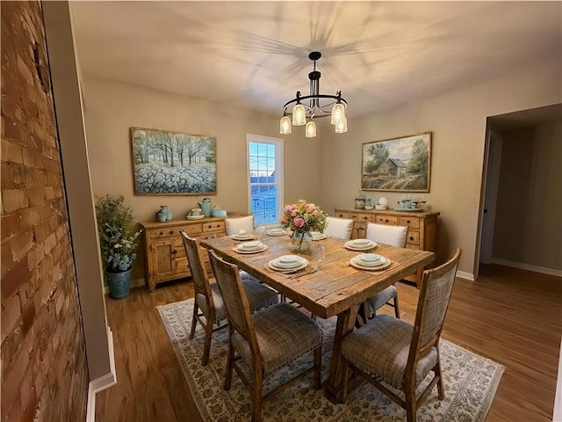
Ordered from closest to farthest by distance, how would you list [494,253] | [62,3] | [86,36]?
[62,3] → [86,36] → [494,253]

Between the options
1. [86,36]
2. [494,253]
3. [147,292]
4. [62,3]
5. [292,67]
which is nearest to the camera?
[62,3]

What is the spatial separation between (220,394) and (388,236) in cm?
195

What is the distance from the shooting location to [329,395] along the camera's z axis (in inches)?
62.5

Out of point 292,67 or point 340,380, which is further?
point 292,67

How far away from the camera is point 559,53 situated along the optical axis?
242 cm

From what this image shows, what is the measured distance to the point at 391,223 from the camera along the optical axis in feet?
11.6

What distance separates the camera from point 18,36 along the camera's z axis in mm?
842

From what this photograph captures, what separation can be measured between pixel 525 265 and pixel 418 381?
4.05m

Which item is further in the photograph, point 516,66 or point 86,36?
point 516,66

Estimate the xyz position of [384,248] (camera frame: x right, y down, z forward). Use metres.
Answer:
(0.91, 0.33, 2.18)

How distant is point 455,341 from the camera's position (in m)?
2.14

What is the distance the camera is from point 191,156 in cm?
363

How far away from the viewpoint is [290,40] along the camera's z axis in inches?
84.8

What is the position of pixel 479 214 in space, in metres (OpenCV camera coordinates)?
(2.62, 0.05, 3.28)

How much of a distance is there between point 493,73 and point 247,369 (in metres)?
3.96

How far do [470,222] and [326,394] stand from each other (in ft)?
9.99

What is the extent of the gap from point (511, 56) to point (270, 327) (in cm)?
340

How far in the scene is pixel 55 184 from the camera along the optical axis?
1290mm

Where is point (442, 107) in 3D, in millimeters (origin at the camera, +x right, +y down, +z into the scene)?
(2250, -1441, 3465)

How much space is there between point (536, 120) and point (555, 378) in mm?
3319

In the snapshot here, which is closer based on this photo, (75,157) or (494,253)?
(75,157)

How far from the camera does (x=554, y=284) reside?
3.26 meters
